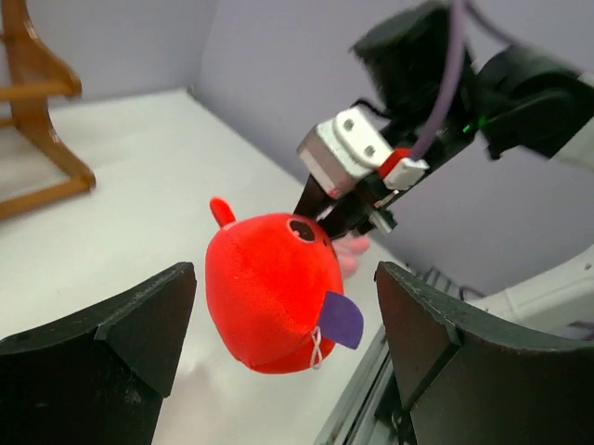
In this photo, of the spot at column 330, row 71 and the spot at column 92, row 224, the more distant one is the spot at column 330, row 71.
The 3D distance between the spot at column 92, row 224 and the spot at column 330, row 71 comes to fifty-four centimetres.
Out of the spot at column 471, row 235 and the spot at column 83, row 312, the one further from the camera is the spot at column 471, row 235.
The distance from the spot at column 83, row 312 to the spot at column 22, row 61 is fifty-eight centimetres.
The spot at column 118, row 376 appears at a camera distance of nine centimetres.
